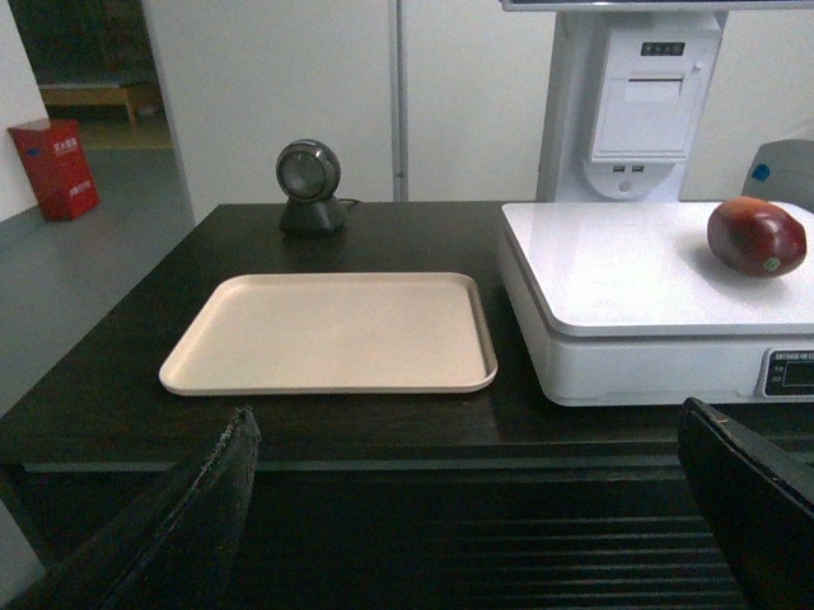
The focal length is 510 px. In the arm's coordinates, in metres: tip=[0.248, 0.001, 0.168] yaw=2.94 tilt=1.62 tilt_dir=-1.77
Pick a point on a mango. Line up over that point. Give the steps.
Mango: pixel (757, 237)
Where the gripper would land: below the image
Gap right in the image ≈ 0.261 m
Gap up in the image ≈ 0.304 m
Image right, in the arm's axes = (cos(yaw), sin(yaw)) = (cos(2.94), sin(2.94)) = (-0.980, 0.200)
Image up, in the arm's axes = (-sin(yaw), cos(yaw)) = (-0.200, -0.980)
Move = gap right * image right + gap up * image up = 0.261 * (-0.980, 0.200) + 0.304 * (-0.200, -0.980) = (-0.317, -0.246) m
Target = tip + move = (0.248, 0.001) + (-0.317, -0.246) = (-0.069, -0.245) m
Length of the move = sqrt((-0.317)^2 + (-0.246)^2) = 0.401 m
Lined up before the move (within 0.02 m)? 0.401 >= 0.02, so no
